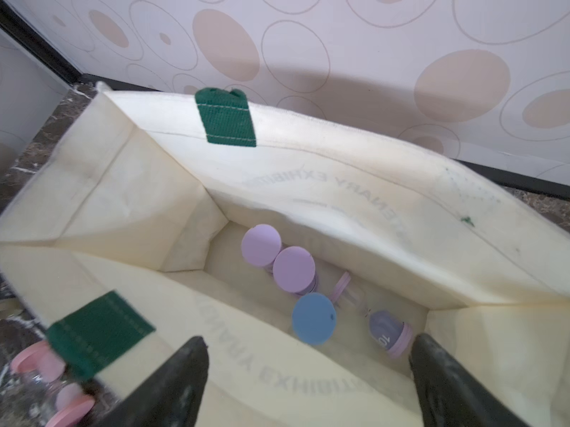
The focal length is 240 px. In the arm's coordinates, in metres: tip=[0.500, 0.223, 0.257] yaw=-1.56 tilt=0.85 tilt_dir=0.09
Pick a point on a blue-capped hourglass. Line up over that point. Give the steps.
Blue-capped hourglass: at (314, 323)
Spot straight below the gripper: (322, 330)
Error right in the image: about -0.008 m
Error up in the image: about 0.006 m
Image right, in the arm's axes = (cos(yaw), sin(yaw)) = (cos(-1.56), sin(-1.56)) = (0.011, -1.000)
Image up, in the arm's axes = (-sin(yaw), cos(yaw)) = (1.000, 0.011)
Move = error right * image right + error up * image up = -0.008 * (0.011, -1.000) + 0.006 * (1.000, 0.011) = (0.006, 0.008) m
Target = tip + move = (0.500, 0.223) + (0.006, 0.008) = (0.506, 0.231) m
Length of the move = sqrt(0.006^2 + 0.008^2) = 0.010 m
Already lined up (within 0.02 m)? 0.010 < 0.02, so yes
